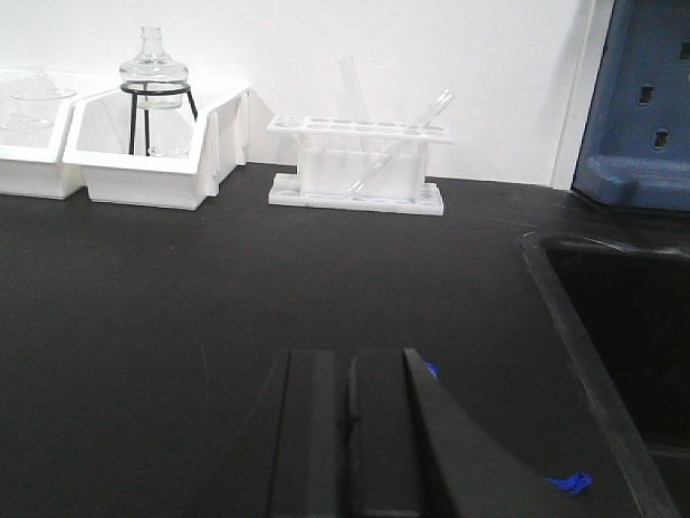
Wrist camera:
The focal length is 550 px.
In the comparison between the spot at pixel [203, 274] and the spot at pixel [597, 102], the closer to the camera is the spot at pixel [203, 274].
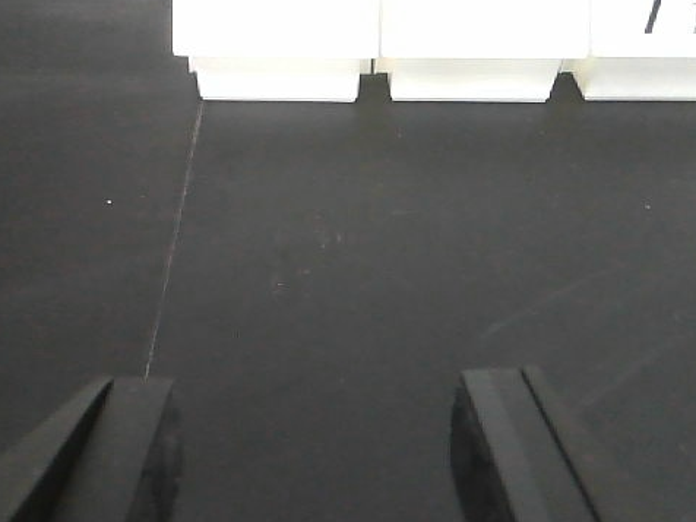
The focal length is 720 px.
In the comparison between the spot at pixel [502, 389] and the spot at pixel [334, 176], the closer to the camera is the spot at pixel [502, 389].
